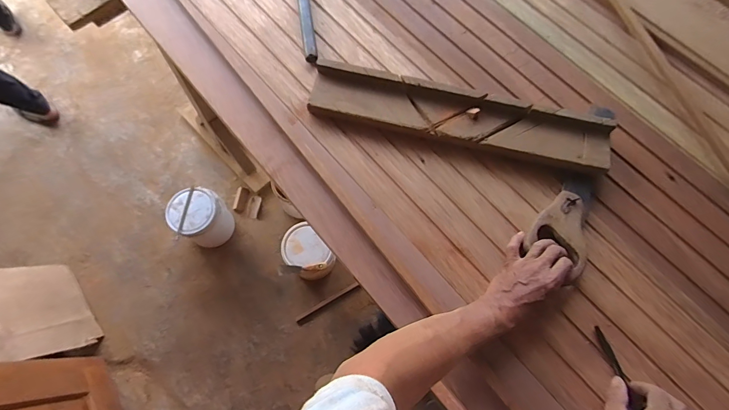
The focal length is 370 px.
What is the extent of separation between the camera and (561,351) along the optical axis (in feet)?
1.803

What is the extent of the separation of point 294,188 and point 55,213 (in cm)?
142.8

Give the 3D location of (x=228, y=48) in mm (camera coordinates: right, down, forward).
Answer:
(-263, -303, 711)

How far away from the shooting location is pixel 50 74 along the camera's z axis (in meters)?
1.744

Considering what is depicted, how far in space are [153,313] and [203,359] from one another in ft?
0.862

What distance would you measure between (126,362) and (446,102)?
1.411 meters

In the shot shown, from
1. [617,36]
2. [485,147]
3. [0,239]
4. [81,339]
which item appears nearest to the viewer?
[485,147]

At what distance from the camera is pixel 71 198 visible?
1.514 m

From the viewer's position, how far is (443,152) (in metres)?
0.652

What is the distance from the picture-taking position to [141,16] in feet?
2.411

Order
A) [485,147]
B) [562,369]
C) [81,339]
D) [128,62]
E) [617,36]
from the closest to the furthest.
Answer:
[562,369], [485,147], [617,36], [81,339], [128,62]

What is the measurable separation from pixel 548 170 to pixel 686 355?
0.338 m

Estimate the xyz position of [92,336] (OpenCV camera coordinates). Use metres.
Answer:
(-0.965, 0.467, 1.305)

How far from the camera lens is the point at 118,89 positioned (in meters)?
1.707

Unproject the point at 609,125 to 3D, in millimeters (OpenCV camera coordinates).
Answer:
(420, -136, 630)

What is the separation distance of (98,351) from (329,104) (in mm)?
1309

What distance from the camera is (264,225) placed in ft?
4.924

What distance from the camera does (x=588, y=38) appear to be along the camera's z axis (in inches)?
29.10

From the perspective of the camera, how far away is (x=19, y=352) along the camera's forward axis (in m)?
1.128

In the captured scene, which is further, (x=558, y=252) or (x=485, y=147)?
(x=485, y=147)

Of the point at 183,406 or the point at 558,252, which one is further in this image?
the point at 183,406

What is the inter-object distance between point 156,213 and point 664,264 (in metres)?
1.611

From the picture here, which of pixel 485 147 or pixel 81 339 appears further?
pixel 81 339
